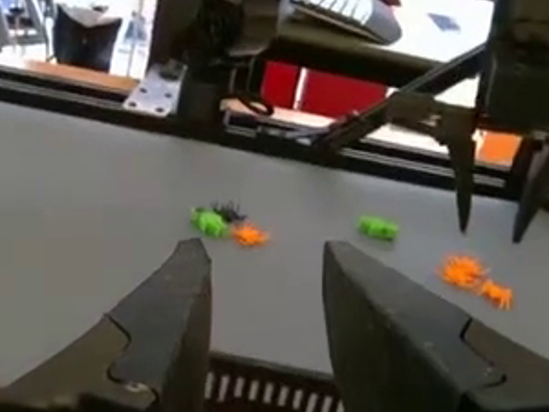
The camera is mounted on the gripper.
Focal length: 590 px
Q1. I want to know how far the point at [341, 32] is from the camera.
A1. 102.5cm

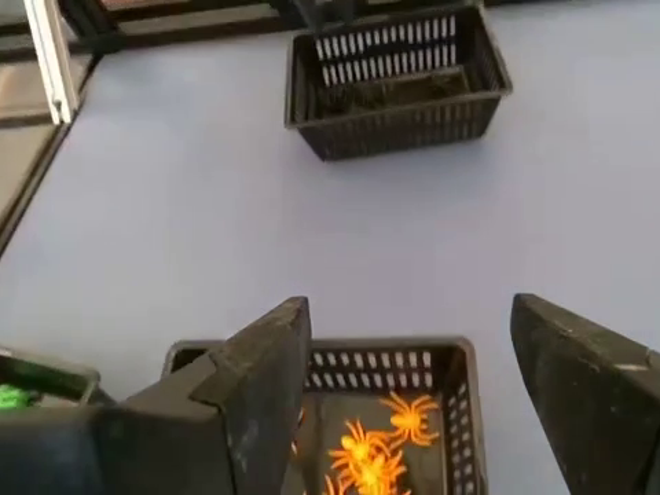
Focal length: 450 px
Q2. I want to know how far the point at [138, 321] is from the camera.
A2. 31.7cm

